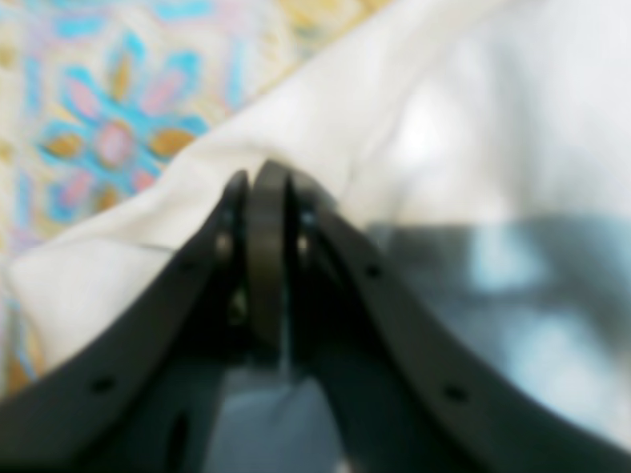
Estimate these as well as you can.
what is distance of the surface at <169, 302> to the camera
Roughly is fine. Answer in a sentence. -> From where the picture was taken, the surface at <169, 302> is about 74 millimeters away.
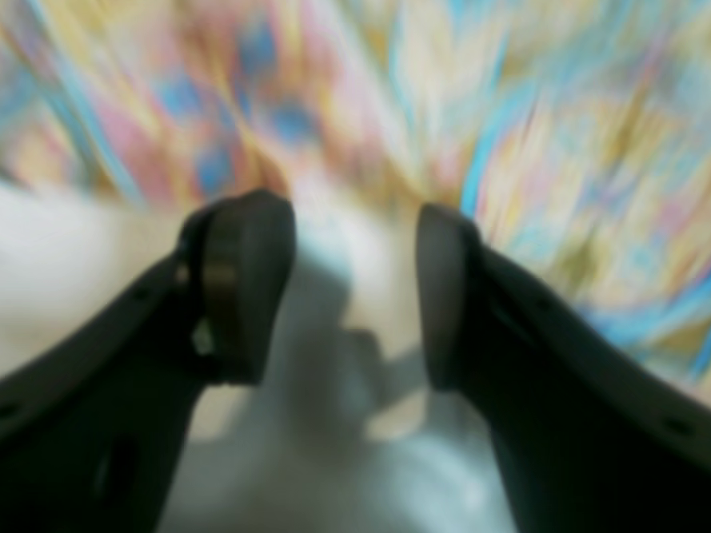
what is distance of the surface at <237, 123> to the camera
Roughly is fine. Answer in a sentence. -> From where the picture was taken, the surface at <237, 123> is about 151 millimeters away.
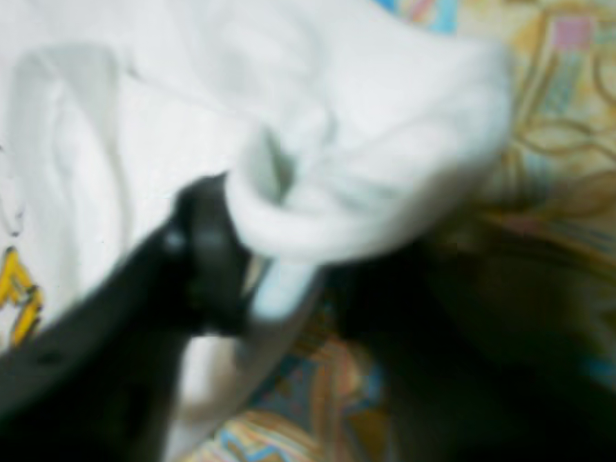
what is distance of the surface at <589, 253> to the camera
Roughly is fine. Answer in a sentence. -> From where the picture was taken, the surface at <589, 253> is about 89 millimeters away.
